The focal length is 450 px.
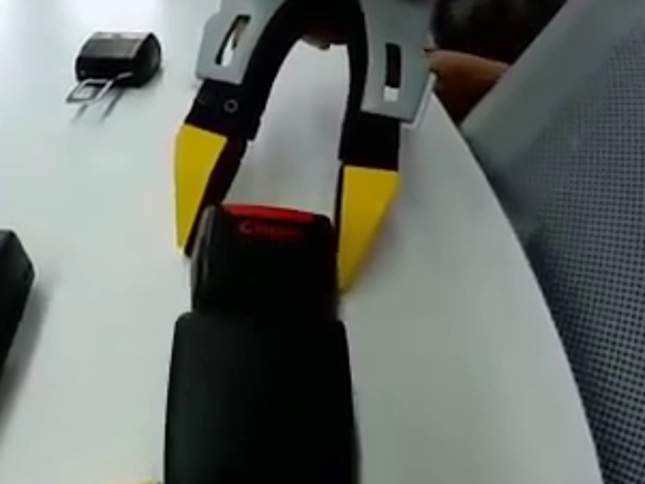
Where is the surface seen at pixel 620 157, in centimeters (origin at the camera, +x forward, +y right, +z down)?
(21.0, 16.7, -5.0)

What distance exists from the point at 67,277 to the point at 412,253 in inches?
5.66

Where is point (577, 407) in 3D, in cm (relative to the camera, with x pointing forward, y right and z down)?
(16.0, 11.0, 6.5)

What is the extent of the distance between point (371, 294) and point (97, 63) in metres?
0.218

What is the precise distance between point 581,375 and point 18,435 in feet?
0.819

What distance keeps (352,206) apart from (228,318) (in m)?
0.072

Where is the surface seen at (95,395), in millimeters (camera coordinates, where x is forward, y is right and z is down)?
(123, -71, 48)

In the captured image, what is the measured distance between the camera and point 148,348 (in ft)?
0.459

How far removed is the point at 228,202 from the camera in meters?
0.197

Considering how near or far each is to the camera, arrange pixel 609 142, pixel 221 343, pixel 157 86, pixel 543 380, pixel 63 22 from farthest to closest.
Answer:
1. pixel 63 22
2. pixel 157 86
3. pixel 609 142
4. pixel 543 380
5. pixel 221 343

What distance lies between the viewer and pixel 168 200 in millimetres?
190

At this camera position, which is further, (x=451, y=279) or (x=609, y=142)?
(x=609, y=142)

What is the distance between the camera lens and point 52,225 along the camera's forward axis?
6.57 inches

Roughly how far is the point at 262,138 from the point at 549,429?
19.6 cm

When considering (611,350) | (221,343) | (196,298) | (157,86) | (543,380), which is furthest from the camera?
(157,86)

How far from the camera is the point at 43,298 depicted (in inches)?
5.60

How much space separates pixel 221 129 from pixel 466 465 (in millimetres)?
152

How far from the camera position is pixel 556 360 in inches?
6.90

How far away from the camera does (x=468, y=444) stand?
0.141 metres

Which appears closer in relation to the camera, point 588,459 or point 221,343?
point 221,343

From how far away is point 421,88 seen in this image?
6.87 inches

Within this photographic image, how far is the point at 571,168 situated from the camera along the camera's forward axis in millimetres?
242

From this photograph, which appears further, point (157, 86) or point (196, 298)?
point (157, 86)
